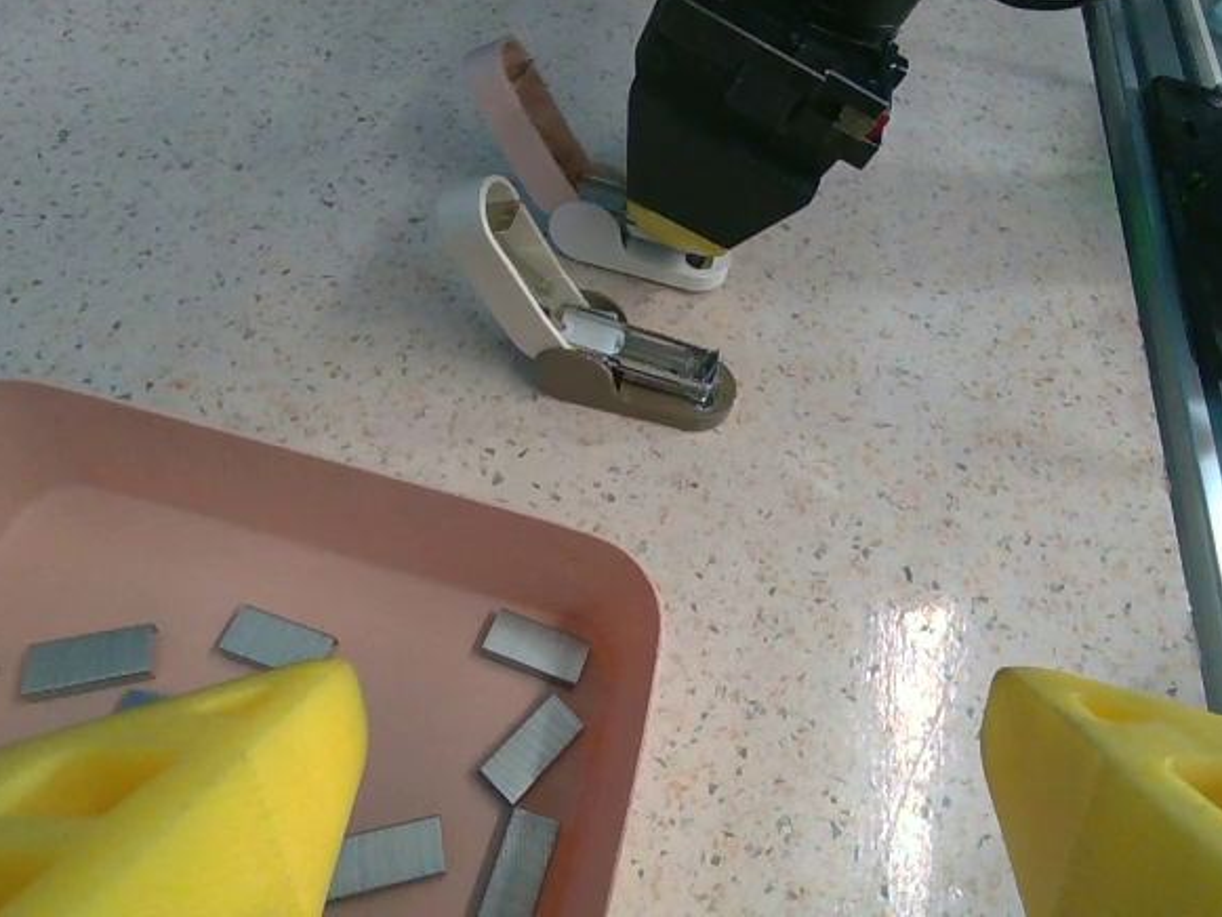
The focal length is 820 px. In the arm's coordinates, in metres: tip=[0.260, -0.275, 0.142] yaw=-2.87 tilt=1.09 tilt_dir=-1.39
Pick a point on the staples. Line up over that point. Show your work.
Staples: at (533, 646)
Where the gripper would land: (593, 832)
Error right in the image ≈ -0.016 m
Error up in the image ≈ 0.047 m
Image right, in the arm's axes = (cos(yaw), sin(yaw)) = (cos(-2.87), sin(-2.87)) = (-0.963, -0.268)
Image up, in the arm's axes = (-sin(yaw), cos(yaw)) = (0.268, -0.963)
Move = error right * image right + error up * image up = -0.016 * (-0.963, -0.268) + 0.047 * (0.268, -0.963) = (0.028, -0.041) m
New position = tip + move = (0.260, -0.275) + (0.028, -0.041) = (0.288, -0.316) m
Distance to move = sqrt(0.028^2 + (-0.041)^2) = 0.050 m
Already lined up (within 0.02 m)? 0.050 >= 0.02, so no
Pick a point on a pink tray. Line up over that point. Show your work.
Pink tray: at (406, 539)
Where the gripper would land: (593, 832)
Error right in the image ≈ -0.052 m
Error up in the image ≈ 0.067 m
Image right, in the arm's axes = (cos(yaw), sin(yaw)) = (cos(-2.87), sin(-2.87)) = (-0.963, -0.268)
Image up, in the arm's axes = (-sin(yaw), cos(yaw)) = (0.268, -0.963)
Move = error right * image right + error up * image up = -0.052 * (-0.963, -0.268) + 0.067 * (0.268, -0.963) = (0.068, -0.051) m
New position = tip + move = (0.260, -0.275) + (0.068, -0.051) = (0.328, -0.326) m
Distance to move = sqrt(0.068^2 + (-0.051)^2) = 0.085 m
Already lined up (within 0.02 m)? 0.085 >= 0.02, so no
